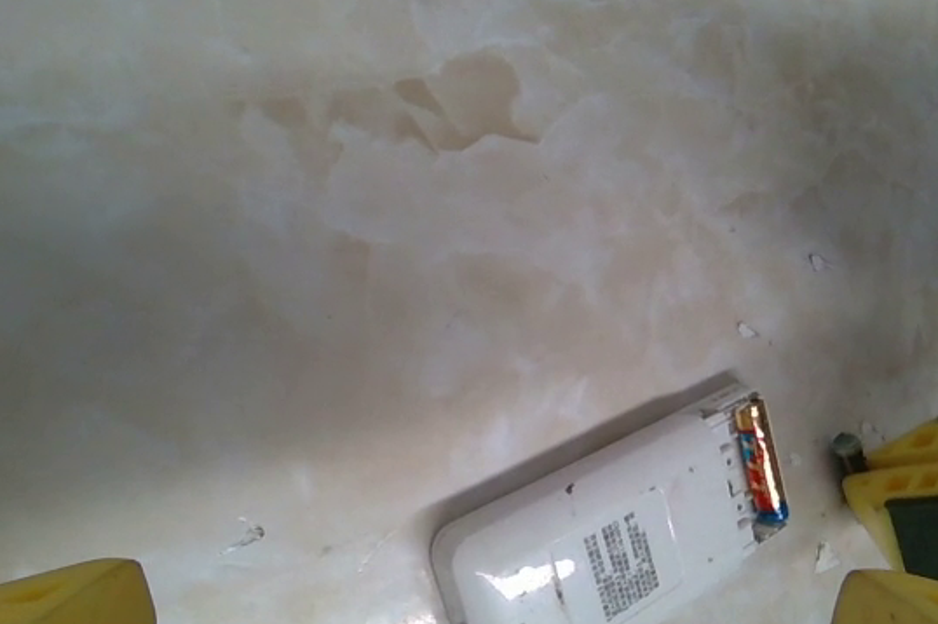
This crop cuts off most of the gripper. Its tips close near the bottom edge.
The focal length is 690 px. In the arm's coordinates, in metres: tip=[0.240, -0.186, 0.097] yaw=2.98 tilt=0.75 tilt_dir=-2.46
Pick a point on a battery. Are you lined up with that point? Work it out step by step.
Battery: pixel (752, 422)
Spot straight below the gripper: (305, 513)
Offset right in the picture ≈ 0.144 m
Offset up in the picture ≈ 0.022 m
Picture right, in the arm's axes = (cos(yaw), sin(yaw)) = (cos(2.98), sin(2.98)) = (-0.987, 0.161)
Picture up, in the arm's axes = (-sin(yaw), cos(yaw)) = (-0.161, -0.987)
Move = offset right · picture right + offset up · picture up = 0.144 · (-0.987, 0.161) + 0.022 · (-0.161, -0.987) = (-0.146, 0.001) m
New position = tip + move = (0.240, -0.186) + (-0.146, 0.001) = (0.094, -0.185) m
Distance to move = √((-0.146)² + 0.001²) = 0.146 m
Lined up (within 0.02 m)? 0.146 ≥ 0.02, so no
